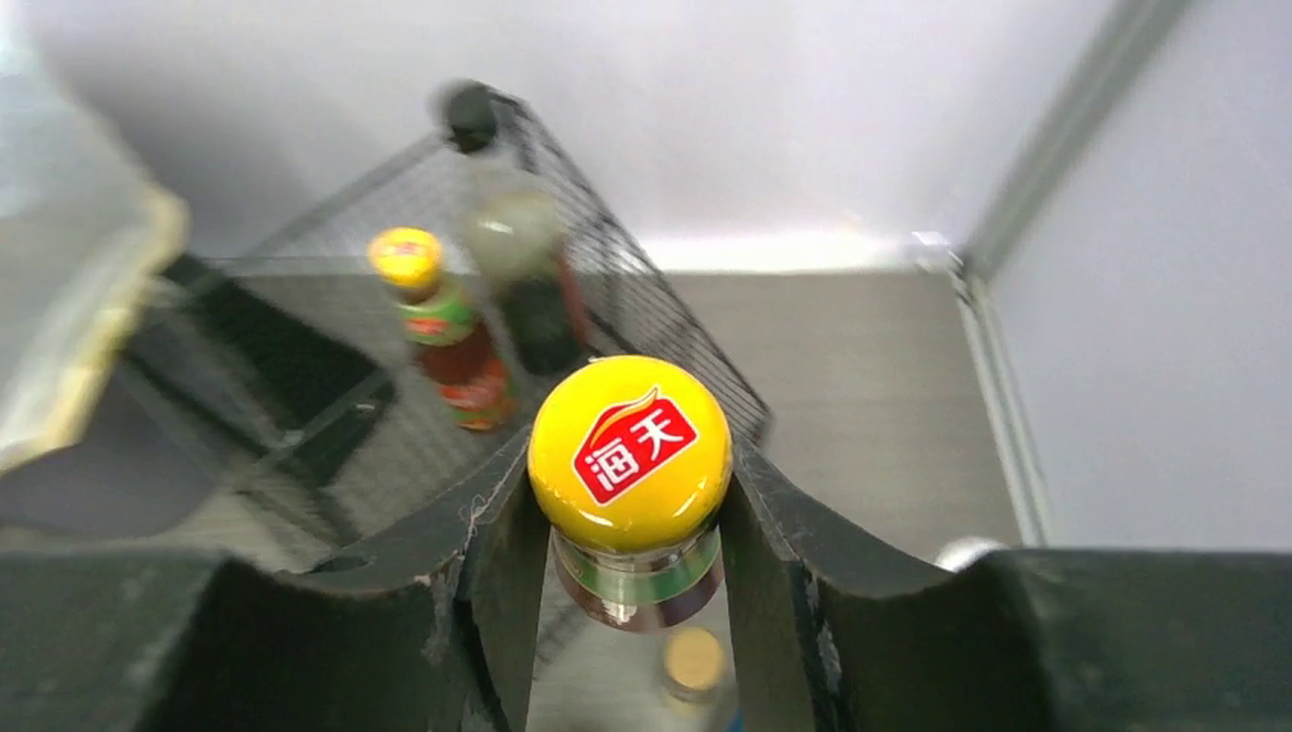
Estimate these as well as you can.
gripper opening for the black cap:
25 mm
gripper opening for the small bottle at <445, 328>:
44 mm
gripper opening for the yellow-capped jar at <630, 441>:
31 mm
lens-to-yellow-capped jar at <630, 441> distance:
108 mm
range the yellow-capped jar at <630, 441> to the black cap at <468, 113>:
265 mm
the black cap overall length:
35 mm
